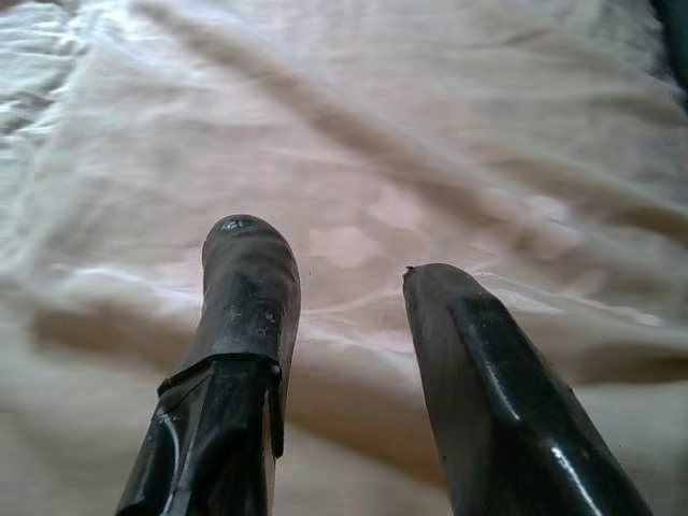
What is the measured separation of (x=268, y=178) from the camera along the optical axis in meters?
0.201

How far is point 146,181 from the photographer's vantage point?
207 millimetres

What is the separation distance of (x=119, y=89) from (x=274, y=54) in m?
0.090

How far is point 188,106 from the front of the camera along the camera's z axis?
226mm

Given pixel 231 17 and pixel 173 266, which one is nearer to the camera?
pixel 173 266

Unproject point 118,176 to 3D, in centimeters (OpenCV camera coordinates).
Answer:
(-10.7, -4.0, 21.0)

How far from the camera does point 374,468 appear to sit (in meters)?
0.134

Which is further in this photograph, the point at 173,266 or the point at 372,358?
the point at 173,266

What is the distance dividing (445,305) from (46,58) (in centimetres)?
30.3

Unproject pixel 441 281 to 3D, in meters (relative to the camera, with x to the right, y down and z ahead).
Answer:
(0.019, 0.004, 0.080)

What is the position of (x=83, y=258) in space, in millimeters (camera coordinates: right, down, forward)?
(-110, 0, 185)

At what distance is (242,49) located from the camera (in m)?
0.235

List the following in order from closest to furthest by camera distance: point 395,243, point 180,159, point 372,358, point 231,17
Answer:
point 372,358, point 395,243, point 180,159, point 231,17

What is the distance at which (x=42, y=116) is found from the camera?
0.241 m

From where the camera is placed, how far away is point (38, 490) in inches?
6.14

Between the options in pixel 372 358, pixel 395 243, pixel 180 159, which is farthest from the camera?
pixel 180 159

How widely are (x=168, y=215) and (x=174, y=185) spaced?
1.8 centimetres

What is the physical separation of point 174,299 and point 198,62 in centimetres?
14.3

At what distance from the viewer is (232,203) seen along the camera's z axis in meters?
0.197

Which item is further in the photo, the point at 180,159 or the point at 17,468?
the point at 180,159

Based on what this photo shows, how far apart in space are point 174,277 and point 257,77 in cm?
11.7

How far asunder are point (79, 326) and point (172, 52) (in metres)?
0.163

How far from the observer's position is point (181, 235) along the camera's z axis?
0.189 meters
